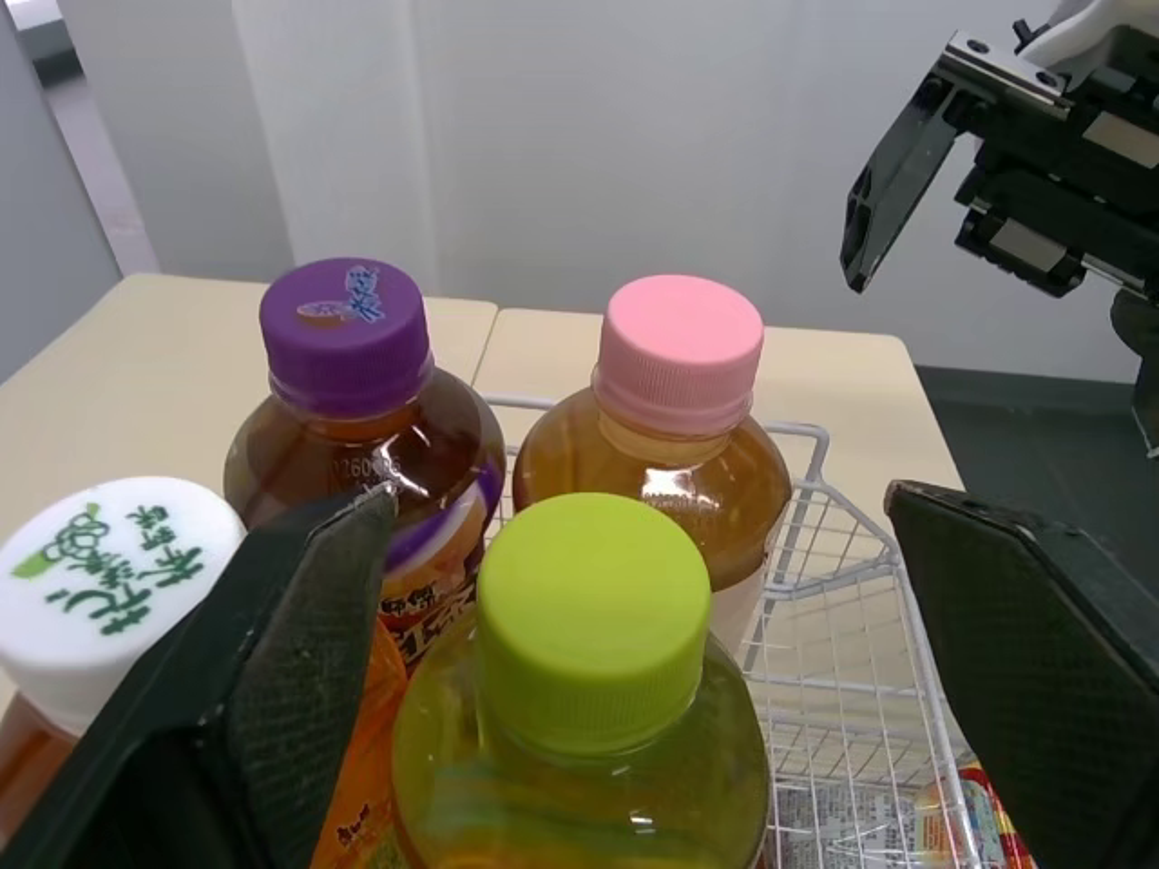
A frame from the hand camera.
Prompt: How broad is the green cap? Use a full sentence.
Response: To fit around the green cap, the fingers should spread 2.6 cm.

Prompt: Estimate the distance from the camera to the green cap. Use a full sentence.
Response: The range from the camera to the green cap is 7.8 cm.

